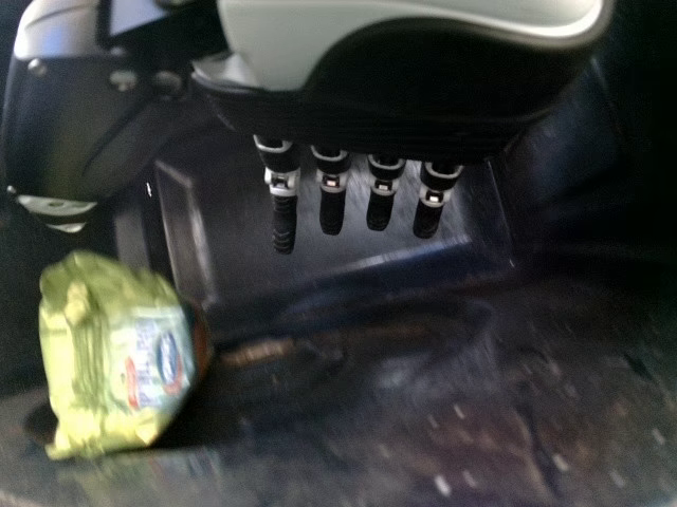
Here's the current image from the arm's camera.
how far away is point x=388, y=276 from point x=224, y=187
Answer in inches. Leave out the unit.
6.6
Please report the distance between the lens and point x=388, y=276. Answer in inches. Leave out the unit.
12.5
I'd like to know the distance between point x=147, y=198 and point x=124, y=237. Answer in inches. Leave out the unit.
1.7
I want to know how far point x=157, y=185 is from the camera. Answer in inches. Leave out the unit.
13.0
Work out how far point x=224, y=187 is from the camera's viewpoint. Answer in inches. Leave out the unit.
13.5
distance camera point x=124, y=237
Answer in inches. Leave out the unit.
11.8
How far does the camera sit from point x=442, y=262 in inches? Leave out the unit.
12.3
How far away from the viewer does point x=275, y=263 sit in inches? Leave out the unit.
13.3
